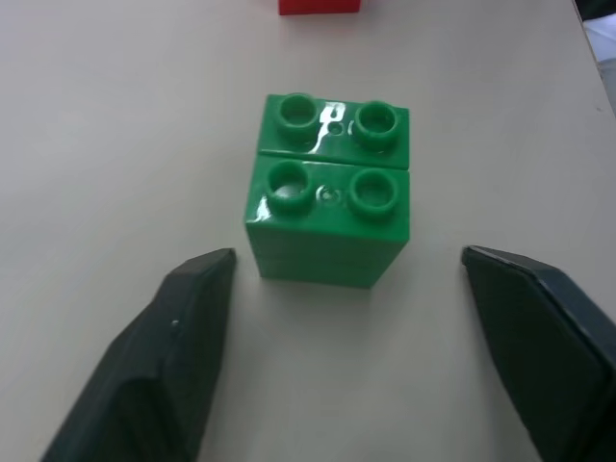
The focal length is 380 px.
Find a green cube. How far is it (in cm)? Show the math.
Location: (331, 202)
Edge pixels: (251, 183), (409, 198)
Size in the image = sqrt((409 - 251)**2 + (198 - 183)**2) = 159 px
True size ~ 3.2 cm
Depth = focal length * true size / size in the image = 380 * 3.2 / 159 = 7.6 cm
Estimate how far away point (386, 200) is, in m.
0.08
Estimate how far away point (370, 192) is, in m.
0.08
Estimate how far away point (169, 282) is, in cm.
7.4
